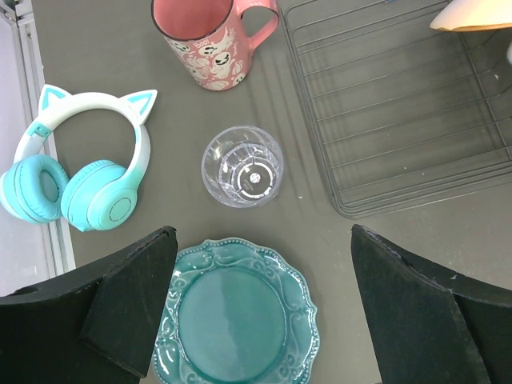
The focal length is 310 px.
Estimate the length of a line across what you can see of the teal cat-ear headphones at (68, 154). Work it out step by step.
Real size ≈ 17.7 cm
Opposite edges: (17, 149), (147, 163)
Size in pixels = √((147 − 17)² + (163 − 149)²) = 131 px
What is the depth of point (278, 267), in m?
0.359
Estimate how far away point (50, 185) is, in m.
0.407
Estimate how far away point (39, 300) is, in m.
0.062
